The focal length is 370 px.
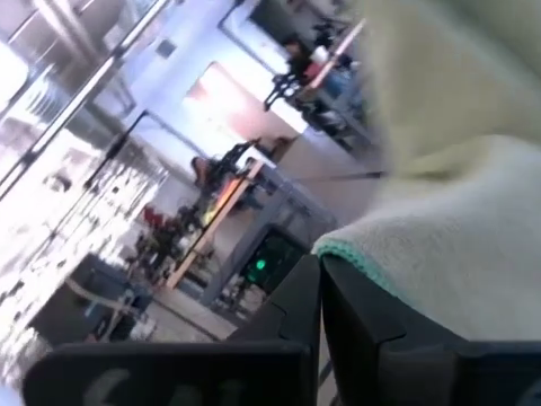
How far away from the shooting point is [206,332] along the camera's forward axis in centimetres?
329.7

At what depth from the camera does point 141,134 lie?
366.3 cm

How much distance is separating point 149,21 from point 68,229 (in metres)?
2.194

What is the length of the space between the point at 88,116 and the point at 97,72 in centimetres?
43.2

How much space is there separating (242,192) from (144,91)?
1632mm

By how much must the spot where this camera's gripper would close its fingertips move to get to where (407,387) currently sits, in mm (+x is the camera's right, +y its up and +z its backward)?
(4, -4, 62)

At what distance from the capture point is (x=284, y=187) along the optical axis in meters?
3.087

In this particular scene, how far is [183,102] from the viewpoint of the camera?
3.694 m

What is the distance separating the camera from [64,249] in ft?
12.022

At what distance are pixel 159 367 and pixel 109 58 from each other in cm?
415.9

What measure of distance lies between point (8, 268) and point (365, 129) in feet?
12.180

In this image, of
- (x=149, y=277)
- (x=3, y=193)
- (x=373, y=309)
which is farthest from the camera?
(x=3, y=193)

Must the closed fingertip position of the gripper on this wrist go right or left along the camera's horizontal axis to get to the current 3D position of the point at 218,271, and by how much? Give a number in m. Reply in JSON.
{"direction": "left", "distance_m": 0.451}

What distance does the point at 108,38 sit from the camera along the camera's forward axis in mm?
3671

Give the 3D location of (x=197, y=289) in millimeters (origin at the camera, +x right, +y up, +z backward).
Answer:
(-599, -715, -3038)

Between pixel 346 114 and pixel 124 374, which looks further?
pixel 346 114

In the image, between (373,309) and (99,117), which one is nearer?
(373,309)

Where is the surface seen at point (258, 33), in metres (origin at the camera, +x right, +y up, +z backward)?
(-0.116, 1.704, -3.681)

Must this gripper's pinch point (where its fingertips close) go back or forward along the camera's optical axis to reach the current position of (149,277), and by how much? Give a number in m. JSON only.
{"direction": "forward", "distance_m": 3.030}

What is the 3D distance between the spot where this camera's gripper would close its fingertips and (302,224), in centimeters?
312.0

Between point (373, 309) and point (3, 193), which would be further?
point (3, 193)

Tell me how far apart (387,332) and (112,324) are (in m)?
3.188

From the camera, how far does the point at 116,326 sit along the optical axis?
284.8cm

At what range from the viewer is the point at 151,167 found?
3.682 meters

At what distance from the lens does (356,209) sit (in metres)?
2.903

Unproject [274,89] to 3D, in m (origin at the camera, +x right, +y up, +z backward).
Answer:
(0.043, 1.150, -3.721)

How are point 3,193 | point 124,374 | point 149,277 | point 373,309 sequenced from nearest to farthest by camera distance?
point 124,374
point 373,309
point 149,277
point 3,193
